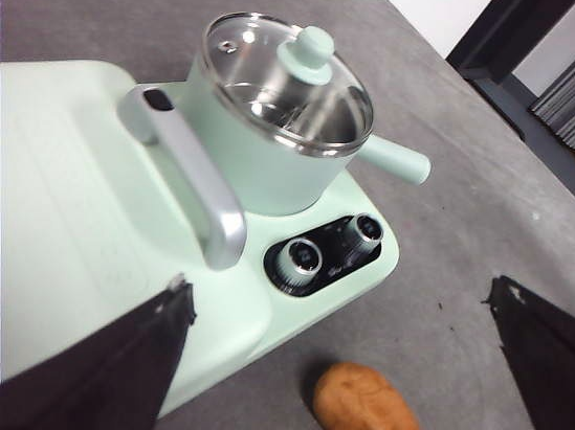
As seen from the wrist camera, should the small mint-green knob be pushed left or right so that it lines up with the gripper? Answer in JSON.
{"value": "right"}
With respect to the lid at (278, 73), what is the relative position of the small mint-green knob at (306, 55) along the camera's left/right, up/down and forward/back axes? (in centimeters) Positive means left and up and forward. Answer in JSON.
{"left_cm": -2.4, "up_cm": 1.1, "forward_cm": -1.5}
